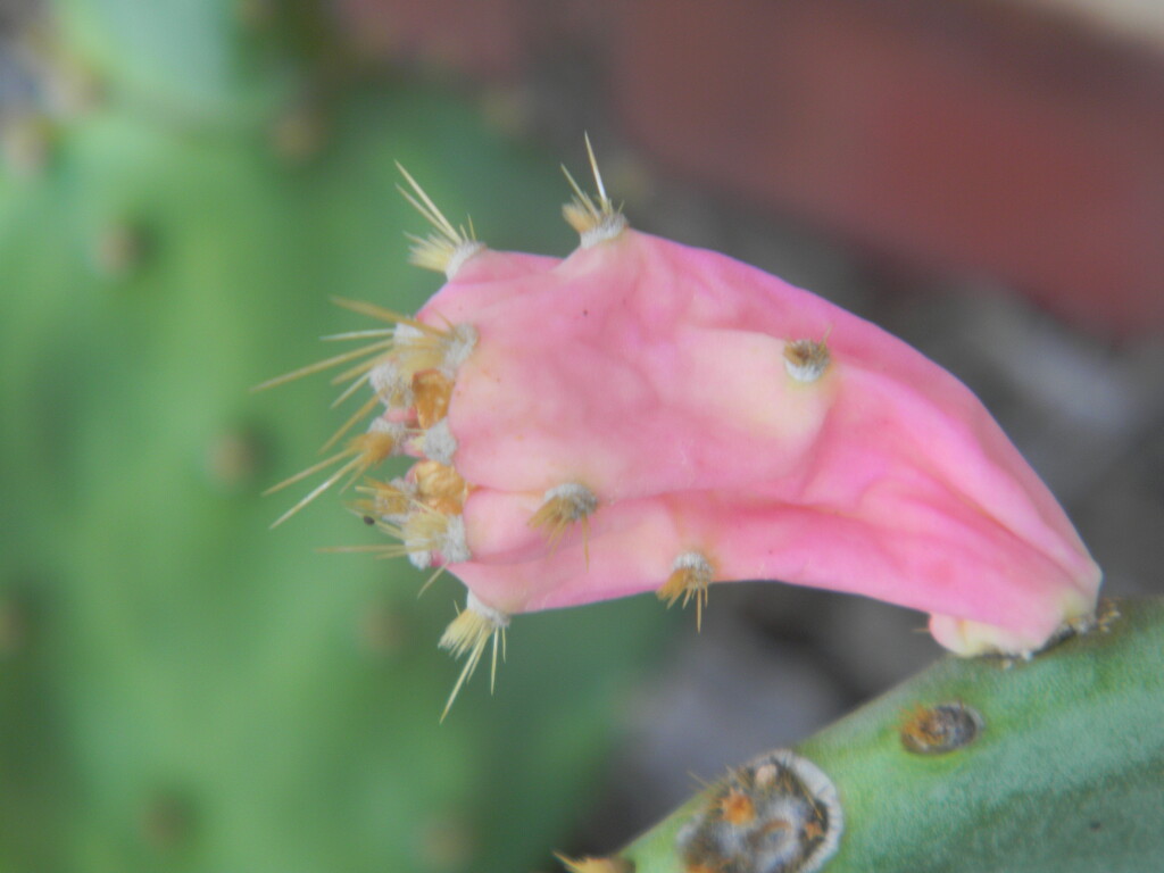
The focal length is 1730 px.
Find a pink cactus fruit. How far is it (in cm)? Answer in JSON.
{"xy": [686, 446], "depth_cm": 10.7}
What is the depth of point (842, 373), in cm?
11.0
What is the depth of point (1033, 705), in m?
0.12
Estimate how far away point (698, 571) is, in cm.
11.1
